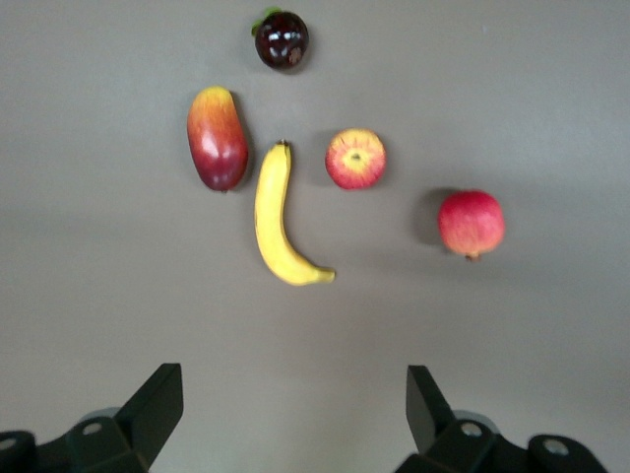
the apple at pixel (356,159) from gripper fingertips (cm) = 30.6
the banana at pixel (279,222) from gripper fingertips (cm) = 32.9
